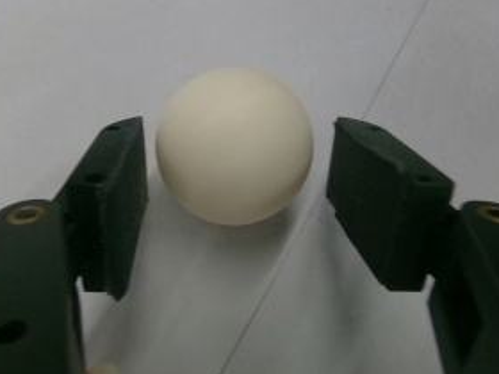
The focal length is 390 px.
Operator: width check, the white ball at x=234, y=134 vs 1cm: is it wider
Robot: yes
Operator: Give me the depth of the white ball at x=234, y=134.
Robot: 8.3cm from the camera.
